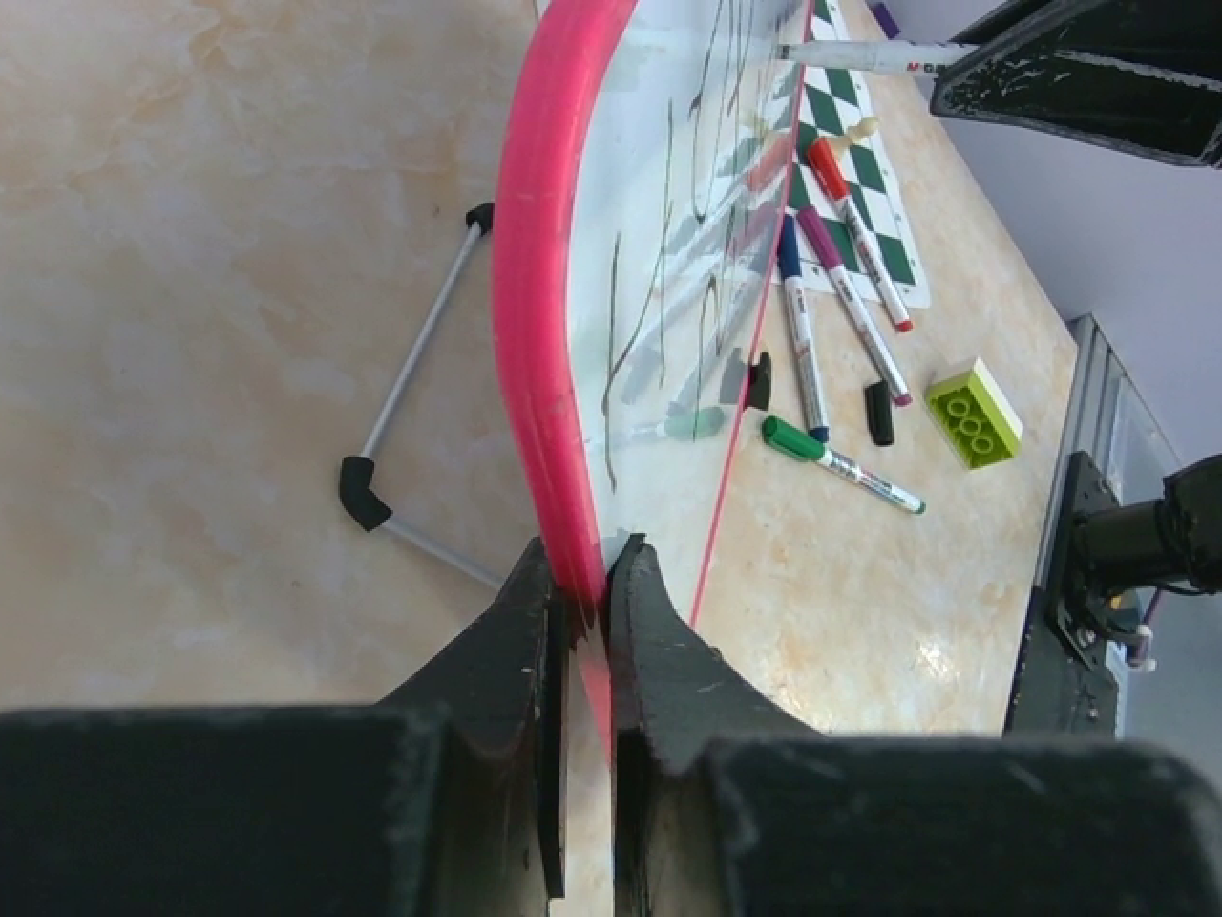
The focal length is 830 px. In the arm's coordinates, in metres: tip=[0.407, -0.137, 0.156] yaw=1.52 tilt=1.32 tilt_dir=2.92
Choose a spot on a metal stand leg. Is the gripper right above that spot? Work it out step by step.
Metal stand leg: pixel (365, 507)
Spot straight below the gripper: (321, 665)
Gap right in the image ≈ 0.006 m
Gap up in the image ≈ 0.052 m
Image right, in the arm's axes = (cos(yaw), sin(yaw)) = (cos(1.52), sin(1.52)) = (0.051, 0.999)
Image up, in the arm's axes = (-sin(yaw), cos(yaw)) = (-0.999, 0.051)
Move = gap right · image right + gap up · image up = 0.006 · (0.051, 0.999) + 0.052 · (-0.999, 0.051) = (-0.052, 0.009) m
Target = tip + move = (0.407, -0.137) + (-0.052, 0.009) = (0.355, -0.128) m
Length of the move = √((-0.052)² + 0.009²) = 0.053 m
Lined up (within 0.02 m)? 0.053 ≥ 0.02, so no
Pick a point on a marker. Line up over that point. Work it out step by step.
Marker: pixel (810, 218)
Spot straight below the gripper: (321, 665)
Gap right in the image ≈ 0.272 m
Gap up in the image ≈ 0.301 m
Image right, in the arm's axes = (cos(yaw), sin(yaw)) = (cos(1.52), sin(1.52)) = (0.051, 0.999)
Image up, in the arm's axes = (-sin(yaw), cos(yaw)) = (-0.999, 0.051)
Move = gap right · image right + gap up · image up = 0.272 · (0.051, 0.999) + 0.301 · (-0.999, 0.051) = (-0.287, 0.287) m
Target = tip + move = (0.407, -0.137) + (-0.287, 0.287) = (0.120, 0.150) m
Length of the move = √((-0.287)² + 0.287²) = 0.406 m
Already lined up (within 0.02 m)? 0.406 ≥ 0.02, so no
